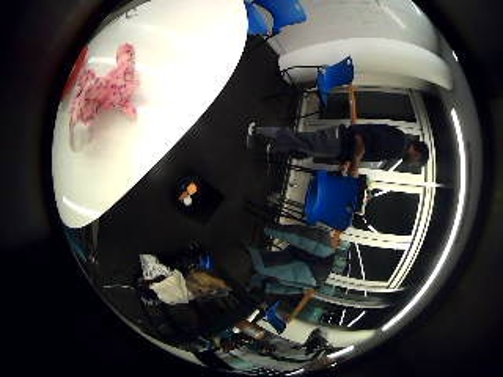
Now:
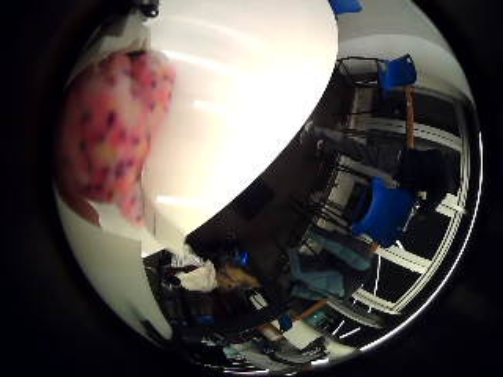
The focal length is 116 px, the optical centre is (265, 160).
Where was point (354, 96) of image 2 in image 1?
[302, 102]
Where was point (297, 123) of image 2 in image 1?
[184, 124]
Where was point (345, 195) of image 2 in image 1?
[302, 193]
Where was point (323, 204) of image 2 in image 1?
[282, 204]
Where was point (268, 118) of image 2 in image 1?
[164, 123]
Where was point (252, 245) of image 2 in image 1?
[217, 253]
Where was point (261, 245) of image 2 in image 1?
[227, 252]
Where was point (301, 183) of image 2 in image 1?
[254, 185]
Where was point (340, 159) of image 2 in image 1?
[291, 160]
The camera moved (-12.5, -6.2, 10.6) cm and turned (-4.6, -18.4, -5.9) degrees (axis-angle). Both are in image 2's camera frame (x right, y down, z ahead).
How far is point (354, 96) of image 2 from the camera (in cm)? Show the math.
In image 1: (302, 102)
Lens distortion: too large to triangulate
Depth by eye ≈ 182.7 cm
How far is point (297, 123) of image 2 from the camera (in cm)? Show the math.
In image 1: (184, 124)
Lens distortion: too large to triangulate
Depth by eye ≈ 13.0 cm
